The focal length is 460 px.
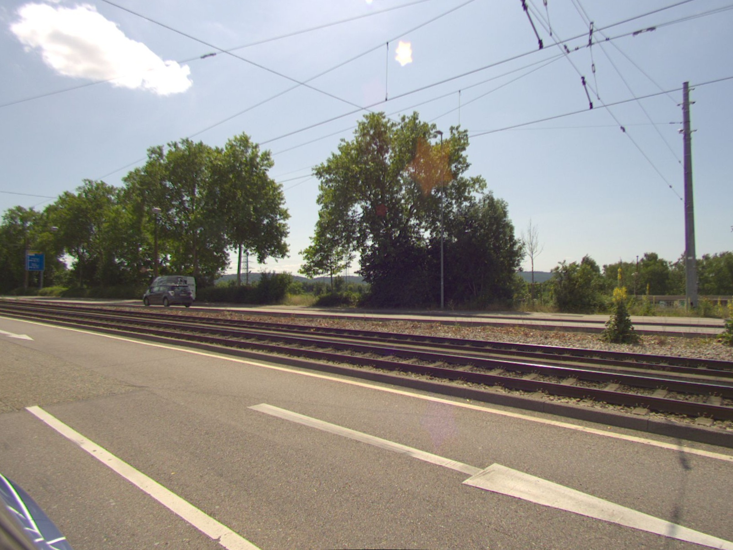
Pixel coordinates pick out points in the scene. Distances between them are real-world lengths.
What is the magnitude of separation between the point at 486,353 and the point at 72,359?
29.1ft

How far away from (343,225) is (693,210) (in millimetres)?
21445

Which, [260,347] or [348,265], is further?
[348,265]

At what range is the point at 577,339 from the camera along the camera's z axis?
12890mm

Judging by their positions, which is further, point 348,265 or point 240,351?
point 348,265

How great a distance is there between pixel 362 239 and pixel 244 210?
51.9 feet

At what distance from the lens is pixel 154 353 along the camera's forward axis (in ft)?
34.3

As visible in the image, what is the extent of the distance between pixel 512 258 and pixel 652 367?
2347 centimetres

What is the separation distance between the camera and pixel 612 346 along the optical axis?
1180 centimetres

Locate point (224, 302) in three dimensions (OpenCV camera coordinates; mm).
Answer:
(-14301, 2726, 46821)

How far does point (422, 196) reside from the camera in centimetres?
3079

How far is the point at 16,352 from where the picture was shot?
10858mm

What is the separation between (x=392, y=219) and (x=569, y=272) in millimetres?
12287

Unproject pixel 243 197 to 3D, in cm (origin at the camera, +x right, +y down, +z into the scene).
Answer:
(-1264, -777, 4733)

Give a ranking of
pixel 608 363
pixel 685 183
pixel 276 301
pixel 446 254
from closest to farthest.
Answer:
pixel 608 363
pixel 685 183
pixel 446 254
pixel 276 301

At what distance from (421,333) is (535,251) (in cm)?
1638

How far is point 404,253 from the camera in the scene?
33598 millimetres

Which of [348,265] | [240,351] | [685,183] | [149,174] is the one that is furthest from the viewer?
[149,174]

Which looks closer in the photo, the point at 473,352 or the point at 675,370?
the point at 675,370

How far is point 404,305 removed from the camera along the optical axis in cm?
3272

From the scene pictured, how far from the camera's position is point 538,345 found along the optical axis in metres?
12.3

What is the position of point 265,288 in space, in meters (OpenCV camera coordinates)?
(-9.41, 1.24, 43.11)

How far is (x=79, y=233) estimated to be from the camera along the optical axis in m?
65.0
